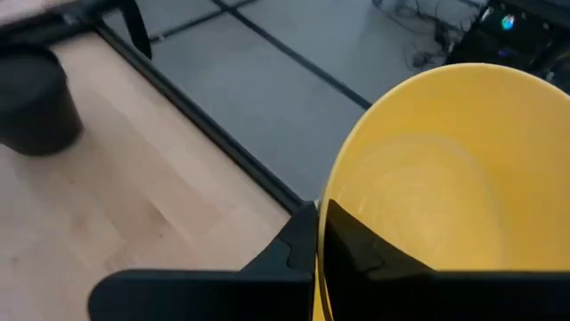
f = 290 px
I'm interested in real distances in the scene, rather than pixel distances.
distance from point (455,20) to point (403,56) is roughly 2 ft
distance from point (547,162) to point (294,57) is roughly 6 ft
distance from point (210,22) to point (45,37) is roughly 5 ft
The distance between the lens and point (210,22) is 6 ft.
How much farther point (45,37) is than point (547,162) from the camera: 1 ft.
